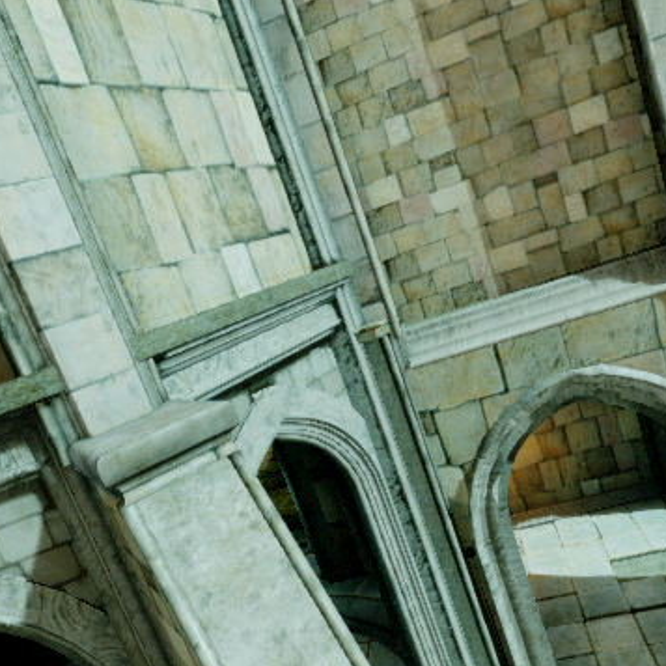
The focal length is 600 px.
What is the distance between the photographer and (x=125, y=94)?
552cm

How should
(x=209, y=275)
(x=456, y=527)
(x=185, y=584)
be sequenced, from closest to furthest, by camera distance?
(x=185, y=584) → (x=209, y=275) → (x=456, y=527)

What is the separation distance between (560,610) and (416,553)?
15.1 ft

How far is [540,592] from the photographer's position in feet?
35.9

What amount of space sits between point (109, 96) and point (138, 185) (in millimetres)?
783

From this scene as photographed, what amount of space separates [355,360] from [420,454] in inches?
56.9

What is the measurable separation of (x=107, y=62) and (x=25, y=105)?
137 centimetres

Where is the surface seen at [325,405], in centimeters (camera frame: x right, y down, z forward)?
(-8, 86, 683)

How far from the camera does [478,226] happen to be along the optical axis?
7.45 m

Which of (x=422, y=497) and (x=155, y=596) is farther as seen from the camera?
(x=422, y=497)

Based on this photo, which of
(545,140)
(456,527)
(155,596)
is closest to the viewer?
(155,596)

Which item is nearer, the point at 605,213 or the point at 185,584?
the point at 185,584

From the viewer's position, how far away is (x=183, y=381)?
517 centimetres

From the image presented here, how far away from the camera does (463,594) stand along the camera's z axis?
7638 mm

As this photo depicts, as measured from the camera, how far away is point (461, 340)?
7258mm

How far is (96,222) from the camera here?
16.3 feet

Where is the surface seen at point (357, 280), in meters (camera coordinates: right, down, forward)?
(0.30, -0.61, 7.30)

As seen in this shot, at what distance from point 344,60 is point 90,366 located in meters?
5.04

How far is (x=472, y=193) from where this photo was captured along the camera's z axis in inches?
291

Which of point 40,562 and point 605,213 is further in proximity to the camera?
point 605,213

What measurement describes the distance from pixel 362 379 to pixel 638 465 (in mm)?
8975

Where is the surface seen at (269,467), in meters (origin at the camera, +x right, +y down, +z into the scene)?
(-3.26, 7.07, 30.63)

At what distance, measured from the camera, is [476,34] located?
23.3 ft
